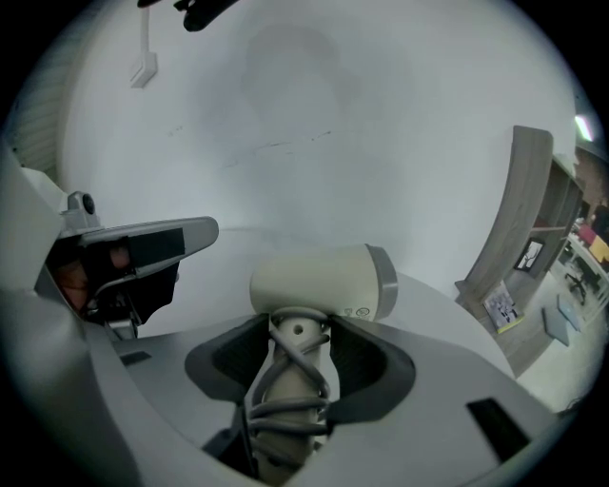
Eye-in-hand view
the plain white wall at pixel (x=314, y=115) depth (from camera): 21.7 cm
distant one of pixel (x=262, y=184), pixel (x=261, y=117): Pixel (x=262, y=184)
point-to-point distance pixel (x=354, y=182)–pixel (x=261, y=117): 23.4 cm
camera distance pixel (x=178, y=174) minus pixel (x=415, y=152): 8.1 cm
